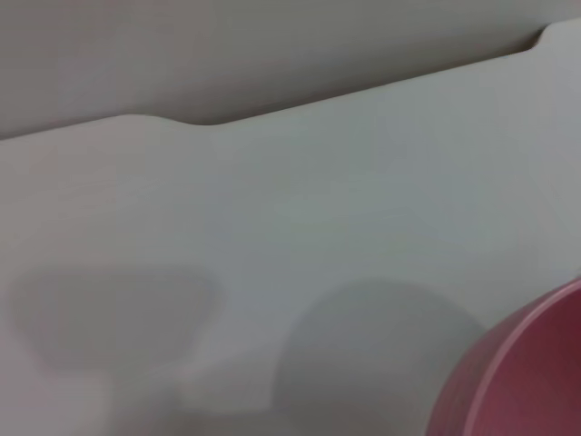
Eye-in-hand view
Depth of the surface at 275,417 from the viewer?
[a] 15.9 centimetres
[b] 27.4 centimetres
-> b
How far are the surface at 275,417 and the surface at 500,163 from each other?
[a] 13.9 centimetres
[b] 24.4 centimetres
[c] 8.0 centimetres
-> b
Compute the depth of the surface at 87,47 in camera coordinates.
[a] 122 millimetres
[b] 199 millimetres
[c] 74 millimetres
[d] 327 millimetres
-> d
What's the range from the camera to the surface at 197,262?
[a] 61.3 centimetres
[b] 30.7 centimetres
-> b
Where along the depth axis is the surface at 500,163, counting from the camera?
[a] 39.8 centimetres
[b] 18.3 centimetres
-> a
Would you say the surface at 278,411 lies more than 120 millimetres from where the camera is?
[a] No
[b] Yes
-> b
